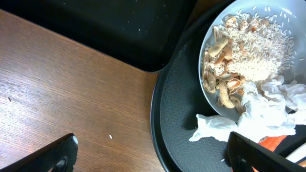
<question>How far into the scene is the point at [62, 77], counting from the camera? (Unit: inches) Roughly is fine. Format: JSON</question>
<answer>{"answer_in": 9}</answer>
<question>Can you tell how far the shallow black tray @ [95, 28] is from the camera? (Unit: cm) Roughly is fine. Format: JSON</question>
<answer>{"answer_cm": 21}</answer>
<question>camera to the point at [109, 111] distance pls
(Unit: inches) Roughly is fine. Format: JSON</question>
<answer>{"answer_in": 9}</answer>
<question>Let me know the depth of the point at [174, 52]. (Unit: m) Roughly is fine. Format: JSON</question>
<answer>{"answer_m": 0.20}</answer>
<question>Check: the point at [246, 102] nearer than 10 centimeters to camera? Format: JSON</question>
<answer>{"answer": false}</answer>
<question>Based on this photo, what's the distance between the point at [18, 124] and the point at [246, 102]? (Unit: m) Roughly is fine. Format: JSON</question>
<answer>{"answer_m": 0.34}</answer>
